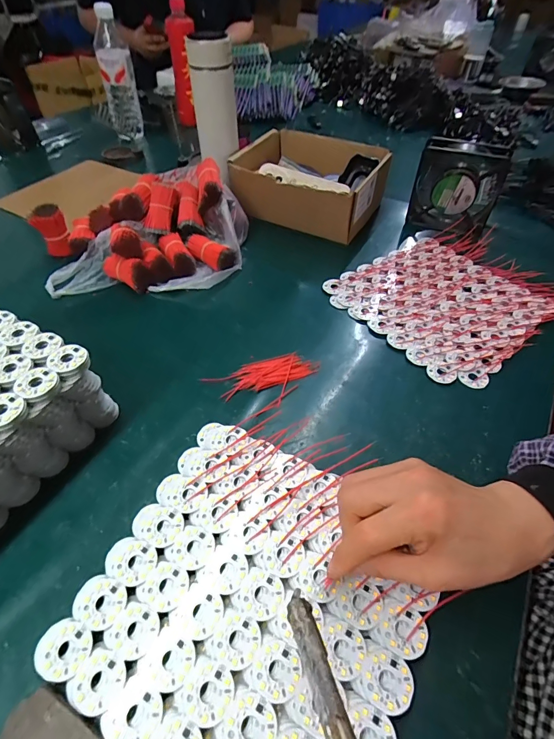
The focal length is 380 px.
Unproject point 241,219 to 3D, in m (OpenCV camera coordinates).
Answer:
(-0.055, -0.230, 0.583)

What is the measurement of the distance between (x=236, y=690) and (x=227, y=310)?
38.4 cm

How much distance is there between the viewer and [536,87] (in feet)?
3.431

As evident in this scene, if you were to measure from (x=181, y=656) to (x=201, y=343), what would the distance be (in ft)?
0.993

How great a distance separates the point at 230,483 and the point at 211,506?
0.024 metres

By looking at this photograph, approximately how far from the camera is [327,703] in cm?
17.3

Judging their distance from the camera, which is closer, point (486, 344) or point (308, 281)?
point (486, 344)

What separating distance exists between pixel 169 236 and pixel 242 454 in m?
0.351

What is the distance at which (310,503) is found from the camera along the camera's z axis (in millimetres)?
311

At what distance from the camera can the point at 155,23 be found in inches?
45.81

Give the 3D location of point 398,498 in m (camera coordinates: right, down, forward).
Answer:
(0.077, 0.082, 0.240)

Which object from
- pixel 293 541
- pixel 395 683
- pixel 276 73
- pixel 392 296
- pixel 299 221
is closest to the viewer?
pixel 395 683

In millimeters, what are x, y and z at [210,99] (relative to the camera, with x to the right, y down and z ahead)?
(-96, -390, 549)

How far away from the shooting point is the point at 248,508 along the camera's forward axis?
31.1 cm

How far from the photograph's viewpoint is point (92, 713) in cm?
22.7

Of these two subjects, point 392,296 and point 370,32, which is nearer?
point 392,296

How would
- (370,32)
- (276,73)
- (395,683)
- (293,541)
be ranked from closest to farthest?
(395,683) → (293,541) → (276,73) → (370,32)

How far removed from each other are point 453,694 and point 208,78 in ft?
2.323

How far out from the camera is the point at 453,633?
259mm

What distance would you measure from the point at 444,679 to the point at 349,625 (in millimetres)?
66

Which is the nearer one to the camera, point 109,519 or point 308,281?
point 109,519

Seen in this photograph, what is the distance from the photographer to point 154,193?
1.736ft

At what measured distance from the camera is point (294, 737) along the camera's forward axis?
8.67 inches
